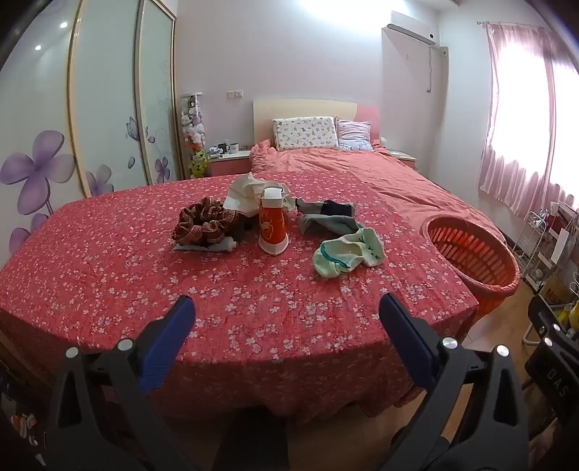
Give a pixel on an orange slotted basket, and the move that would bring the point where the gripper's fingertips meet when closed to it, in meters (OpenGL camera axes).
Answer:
(470,254), offset (0.498, -0.013, -0.324)

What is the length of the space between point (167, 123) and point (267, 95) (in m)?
1.090

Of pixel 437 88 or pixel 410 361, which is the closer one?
pixel 410 361

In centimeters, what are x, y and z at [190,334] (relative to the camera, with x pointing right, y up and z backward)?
(-10.7, -10.6, -20.8)

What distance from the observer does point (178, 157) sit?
6.999 feet

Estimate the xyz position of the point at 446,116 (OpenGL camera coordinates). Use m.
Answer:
(2.180, 1.666, -2.163)

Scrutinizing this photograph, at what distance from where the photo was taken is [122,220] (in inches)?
16.52

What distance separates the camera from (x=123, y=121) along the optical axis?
1059mm

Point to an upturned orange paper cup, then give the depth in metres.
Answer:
[271, 223], 0.334 metres

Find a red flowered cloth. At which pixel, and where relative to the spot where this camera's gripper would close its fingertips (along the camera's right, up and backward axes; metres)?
(144,275), offset (-0.213, -0.023, -0.145)

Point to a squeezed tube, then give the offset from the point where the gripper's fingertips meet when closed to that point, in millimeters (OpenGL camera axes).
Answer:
(216,245), offset (-110, 22, -199)

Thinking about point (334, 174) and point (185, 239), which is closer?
point (185, 239)

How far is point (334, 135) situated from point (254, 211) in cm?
211.9

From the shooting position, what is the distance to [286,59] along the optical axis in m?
1.827

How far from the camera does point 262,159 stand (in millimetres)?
1772

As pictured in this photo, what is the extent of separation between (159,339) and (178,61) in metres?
2.724

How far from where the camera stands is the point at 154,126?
4.926 ft

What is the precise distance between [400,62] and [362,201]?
2.821 meters

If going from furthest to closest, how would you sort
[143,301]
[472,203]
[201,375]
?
1. [472,203]
2. [143,301]
3. [201,375]

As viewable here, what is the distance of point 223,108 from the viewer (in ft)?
6.658

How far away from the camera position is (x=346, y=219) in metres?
0.353

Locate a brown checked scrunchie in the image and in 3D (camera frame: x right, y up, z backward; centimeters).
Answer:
(204, 223), at (-13.8, 2.2, -34.5)
